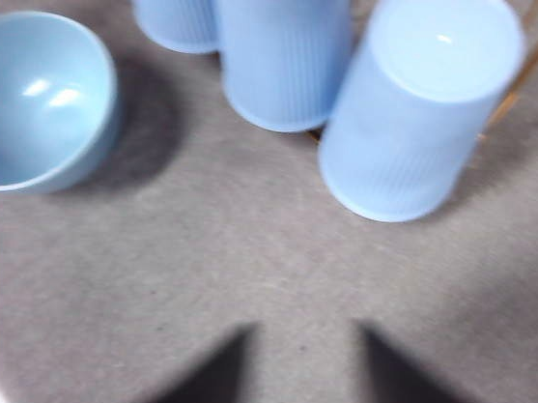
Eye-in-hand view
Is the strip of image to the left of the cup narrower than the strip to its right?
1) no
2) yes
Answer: 1) no
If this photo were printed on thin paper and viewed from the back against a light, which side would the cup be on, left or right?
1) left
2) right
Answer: 1) left
